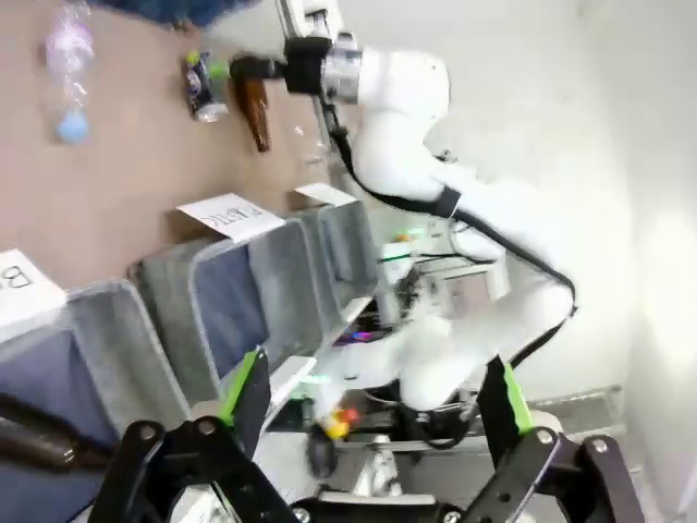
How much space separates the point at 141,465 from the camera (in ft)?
0.26

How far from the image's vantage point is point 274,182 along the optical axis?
0.76 metres

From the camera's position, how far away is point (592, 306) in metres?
3.08

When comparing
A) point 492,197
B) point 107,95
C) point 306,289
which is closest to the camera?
point 107,95

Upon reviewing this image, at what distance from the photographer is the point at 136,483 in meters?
0.07

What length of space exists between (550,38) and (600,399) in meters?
3.40

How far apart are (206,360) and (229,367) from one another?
0.509ft

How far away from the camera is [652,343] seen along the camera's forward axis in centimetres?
242.9

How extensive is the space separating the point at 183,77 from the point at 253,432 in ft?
1.91

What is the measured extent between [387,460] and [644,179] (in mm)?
2745

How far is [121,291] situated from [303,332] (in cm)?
39.3

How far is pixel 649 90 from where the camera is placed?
6.461 ft

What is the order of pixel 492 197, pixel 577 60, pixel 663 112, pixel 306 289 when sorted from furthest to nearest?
pixel 577 60
pixel 663 112
pixel 306 289
pixel 492 197

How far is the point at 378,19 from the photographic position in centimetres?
308.1

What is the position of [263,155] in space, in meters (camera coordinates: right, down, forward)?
(-0.165, -0.216, 0.728)

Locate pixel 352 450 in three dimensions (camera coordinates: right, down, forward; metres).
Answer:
(0.011, 0.585, 1.173)

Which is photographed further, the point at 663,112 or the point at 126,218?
the point at 663,112

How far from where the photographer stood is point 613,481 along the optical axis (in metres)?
0.07

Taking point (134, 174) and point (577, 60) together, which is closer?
point (134, 174)

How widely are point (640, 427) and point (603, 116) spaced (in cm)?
267.0

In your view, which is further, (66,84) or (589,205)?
(589,205)

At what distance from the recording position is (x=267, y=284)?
647 mm

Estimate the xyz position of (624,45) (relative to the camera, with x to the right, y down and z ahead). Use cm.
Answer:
(206.1, -166.1, 209.0)
